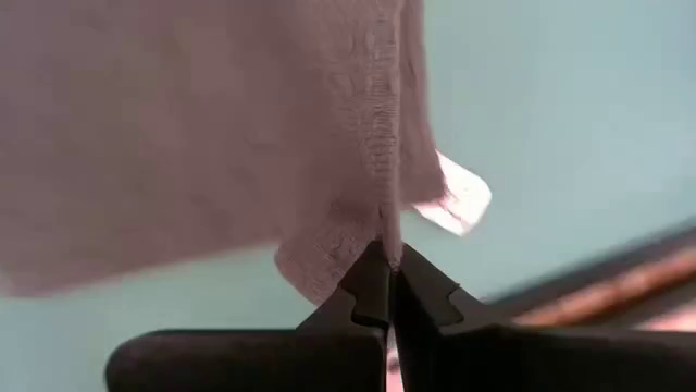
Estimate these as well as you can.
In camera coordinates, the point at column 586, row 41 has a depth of 0.197 metres.
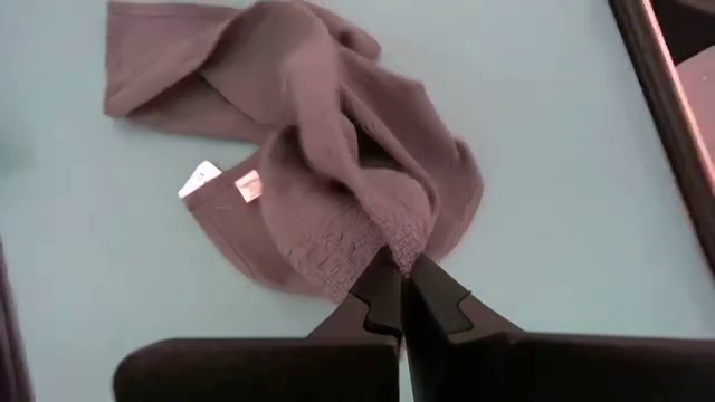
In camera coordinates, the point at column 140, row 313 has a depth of 0.359 metres.
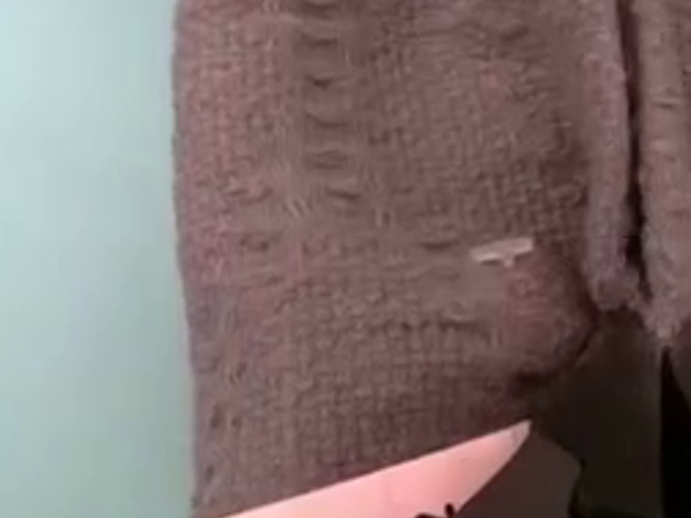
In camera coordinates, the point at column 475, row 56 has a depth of 0.119 metres.
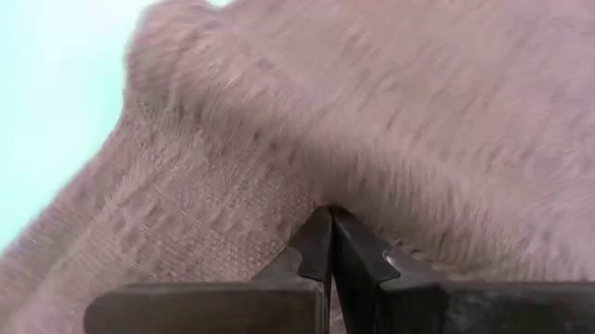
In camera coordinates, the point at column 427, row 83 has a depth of 0.112 metres.
